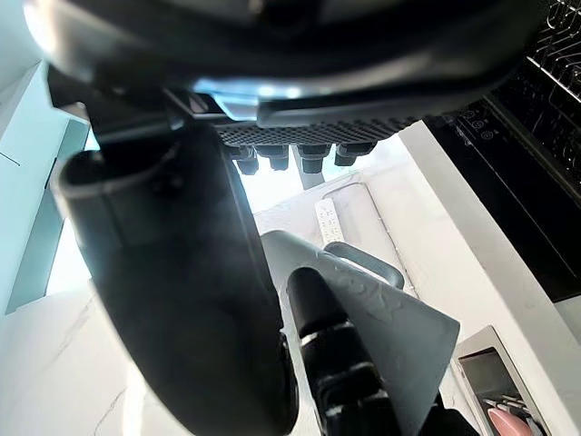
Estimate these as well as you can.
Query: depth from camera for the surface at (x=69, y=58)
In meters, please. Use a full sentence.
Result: From where the picture was taken, the surface at (x=69, y=58) is about 0.043 m away.
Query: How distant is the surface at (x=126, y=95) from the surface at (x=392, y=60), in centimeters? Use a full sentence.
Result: The surface at (x=392, y=60) and the surface at (x=126, y=95) sit about 4.7 cm from each other.
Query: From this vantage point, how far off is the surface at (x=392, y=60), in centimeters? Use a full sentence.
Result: Seen from the camera, the surface at (x=392, y=60) lies at a depth of 4.6 cm.
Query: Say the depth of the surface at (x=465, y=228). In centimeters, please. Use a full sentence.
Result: Seen from the camera, the surface at (x=465, y=228) lies at a depth of 32.0 cm.
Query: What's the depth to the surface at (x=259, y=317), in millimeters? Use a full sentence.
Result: The surface at (x=259, y=317) is at a depth of 66 mm.
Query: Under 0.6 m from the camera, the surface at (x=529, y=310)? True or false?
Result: True.
